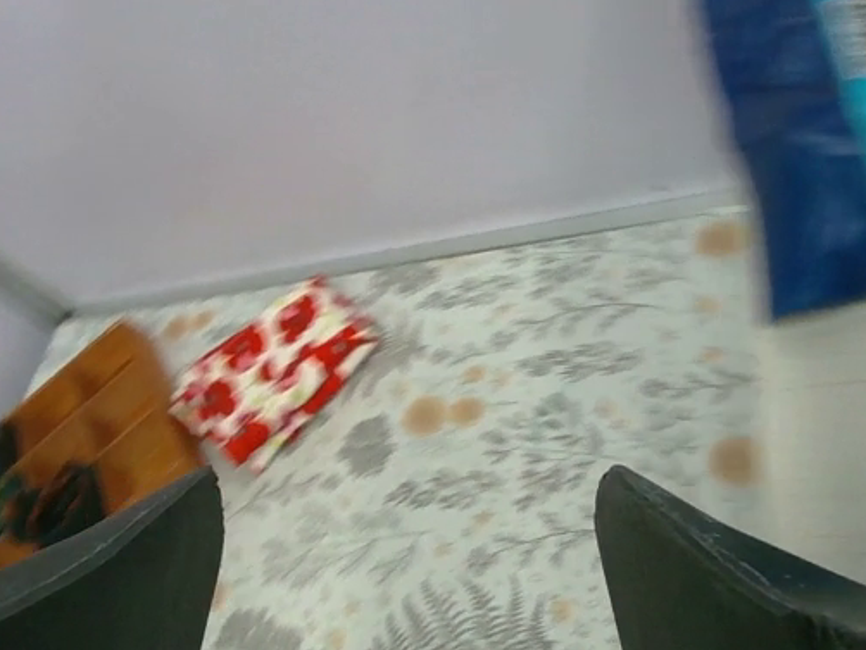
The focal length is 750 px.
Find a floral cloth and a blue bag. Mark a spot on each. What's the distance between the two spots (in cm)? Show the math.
Floral cloth: at (261, 385), depth ≈ 73.9 cm
Blue bag: at (839, 257), depth ≈ 17.7 cm
Difference across the image ≈ 25.3 cm
Depth difference = 73.9 - 17.7 = 56.2 cm
Total distance = √(difference across the image² + depth difference²) = √(25.3² + 56.2²) = 61.6 cm
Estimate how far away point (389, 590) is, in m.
0.596
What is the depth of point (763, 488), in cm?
50.8
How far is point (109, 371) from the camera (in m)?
0.889
